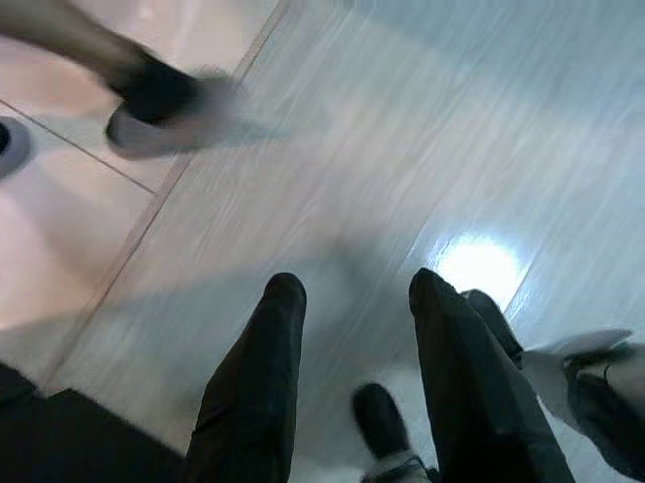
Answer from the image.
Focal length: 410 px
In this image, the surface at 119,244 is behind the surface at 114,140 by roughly 9 centimetres.
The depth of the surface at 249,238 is 65 centimetres.
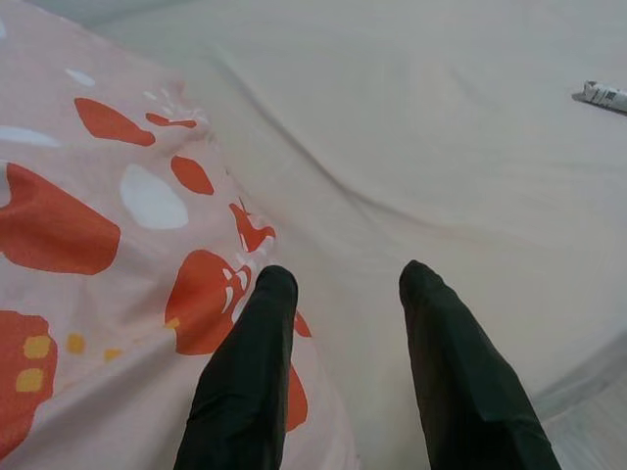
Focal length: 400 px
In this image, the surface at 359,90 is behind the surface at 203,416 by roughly 51 centimetres.
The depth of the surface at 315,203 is 45 centimetres.
